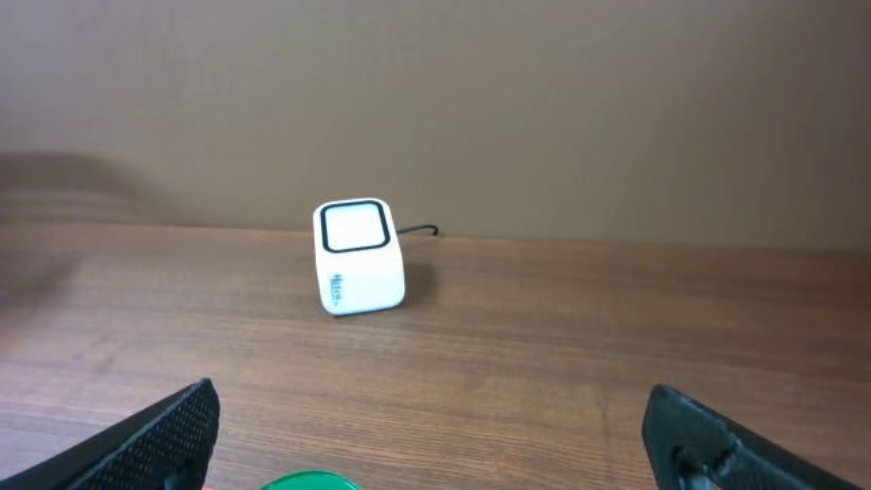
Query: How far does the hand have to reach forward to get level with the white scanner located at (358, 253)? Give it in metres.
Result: 0.350 metres from the fingertips.
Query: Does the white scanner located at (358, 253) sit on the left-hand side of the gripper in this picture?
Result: yes
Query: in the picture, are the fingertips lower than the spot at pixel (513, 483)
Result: No.
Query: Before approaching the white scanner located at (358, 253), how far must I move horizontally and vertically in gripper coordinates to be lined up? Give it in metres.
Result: It's 0.079 metres to the left and 0.133 metres down.
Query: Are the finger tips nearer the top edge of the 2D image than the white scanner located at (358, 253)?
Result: No.
